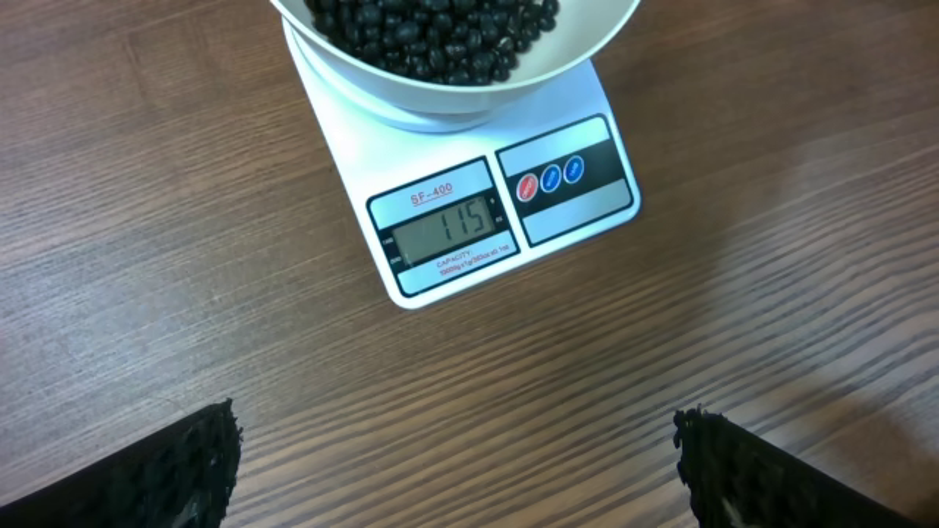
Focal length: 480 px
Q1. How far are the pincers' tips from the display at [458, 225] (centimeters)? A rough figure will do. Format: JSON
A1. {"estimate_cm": 17}

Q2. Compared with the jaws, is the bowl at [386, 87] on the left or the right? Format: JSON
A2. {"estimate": "left"}

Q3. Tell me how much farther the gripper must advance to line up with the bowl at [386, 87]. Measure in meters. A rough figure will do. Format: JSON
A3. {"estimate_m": 0.12}

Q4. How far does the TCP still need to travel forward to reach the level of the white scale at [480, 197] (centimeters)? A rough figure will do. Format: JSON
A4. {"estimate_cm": 17}

